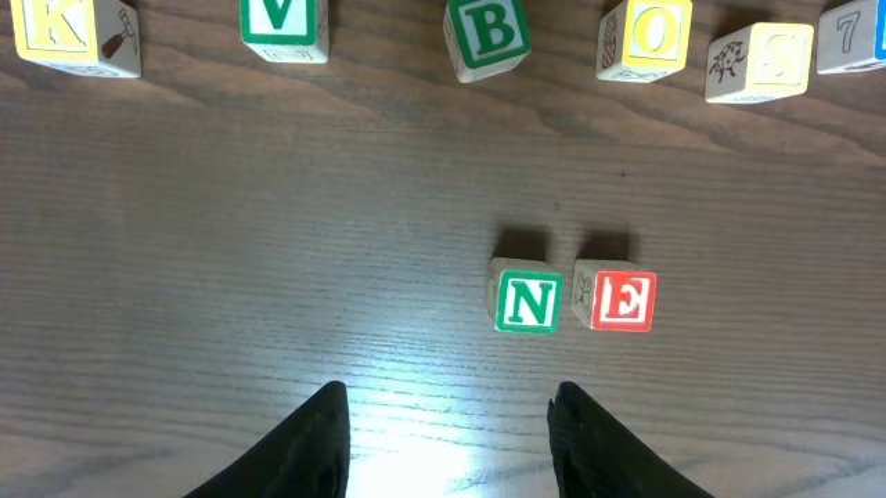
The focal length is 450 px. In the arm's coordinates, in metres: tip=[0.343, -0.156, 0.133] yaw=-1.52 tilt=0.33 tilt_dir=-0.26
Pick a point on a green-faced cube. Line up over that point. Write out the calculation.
Green-faced cube: pixel (485, 22)
Where the gripper would land: (415, 275)
Offset right in the image: about 0.028 m
Offset up in the image: about 0.115 m
Image right, in the arm's axes = (cos(yaw), sin(yaw)) = (cos(-1.52), sin(-1.52)) = (0.051, -0.999)
Image up, in the arm's axes = (-sin(yaw), cos(yaw)) = (0.999, 0.051)
Move = offset right * image right + offset up * image up = 0.028 * (0.051, -0.999) + 0.115 * (0.999, 0.051) = (0.116, -0.022) m
Goal = tip + move = (0.343, -0.156) + (0.116, -0.022) = (0.459, -0.178) m
Distance to move = sqrt(0.116^2 + (-0.022)^2) = 0.118 m
Lined up before moving (within 0.02 m)? 0.118 >= 0.02, so no
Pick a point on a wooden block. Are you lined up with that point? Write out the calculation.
Wooden block: pixel (644, 28)
Where the gripper would land: (415, 275)
Offset right in the image: about 0.098 m
Offset up in the image: about 0.115 m
Image right, in the arm's axes = (cos(yaw), sin(yaw)) = (cos(-1.52), sin(-1.52)) = (0.051, -0.999)
Image up, in the arm's axes = (-sin(yaw), cos(yaw)) = (0.999, 0.051)
Move = offset right * image right + offset up * image up = 0.098 * (0.051, -0.999) + 0.115 * (0.999, 0.051) = (0.120, -0.092) m
Goal = tip + move = (0.343, -0.156) + (0.120, -0.092) = (0.463, -0.248) m
Distance to move = sqrt(0.120^2 + (-0.092)^2) = 0.151 m
Lined up (within 0.02 m)? 0.151 >= 0.02, so no
